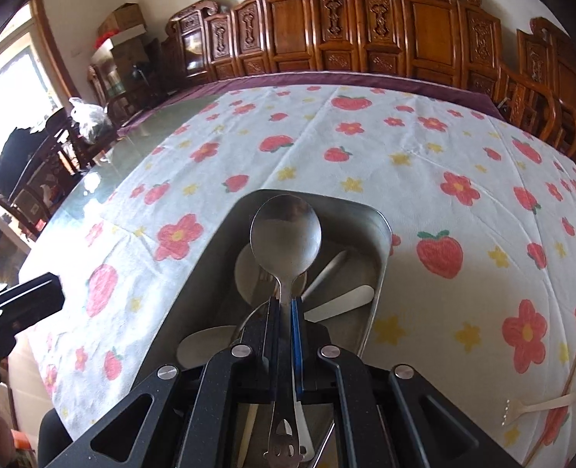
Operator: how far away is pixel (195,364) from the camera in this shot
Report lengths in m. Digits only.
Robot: 0.142
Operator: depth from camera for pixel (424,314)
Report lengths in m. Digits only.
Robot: 0.155
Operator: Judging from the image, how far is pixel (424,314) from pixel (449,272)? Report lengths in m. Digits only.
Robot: 0.048
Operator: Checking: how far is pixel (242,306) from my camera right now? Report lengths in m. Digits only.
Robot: 0.187
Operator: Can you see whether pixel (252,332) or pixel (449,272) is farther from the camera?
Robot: pixel (449,272)
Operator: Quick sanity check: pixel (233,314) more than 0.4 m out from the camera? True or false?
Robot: false
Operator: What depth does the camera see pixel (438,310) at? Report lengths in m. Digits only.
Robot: 0.154
